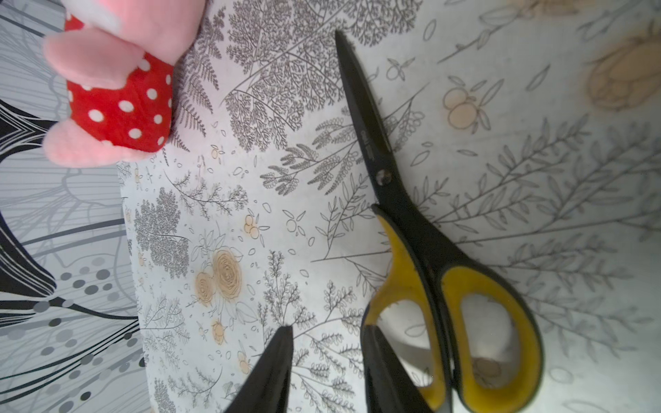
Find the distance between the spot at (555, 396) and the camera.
Somewhere near 8.7 cm.
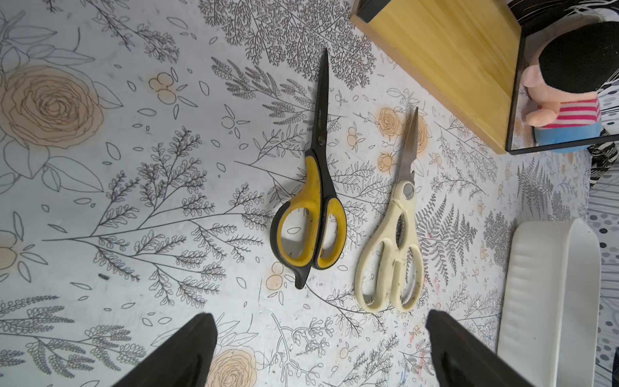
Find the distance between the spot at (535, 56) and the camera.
Somewhere near 33.7 cm.
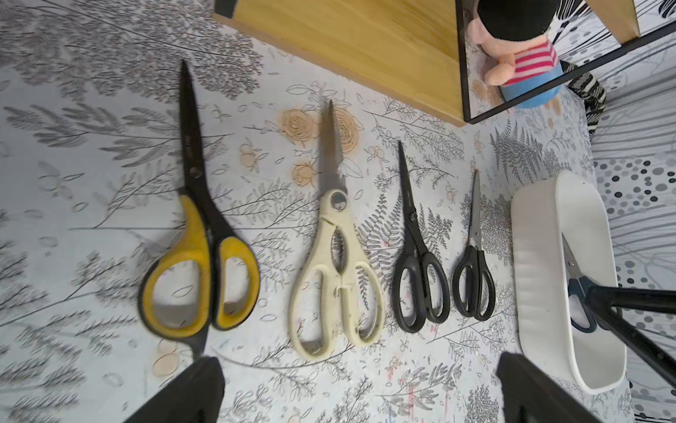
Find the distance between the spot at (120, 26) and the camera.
Somewhere near 19.0 cm.
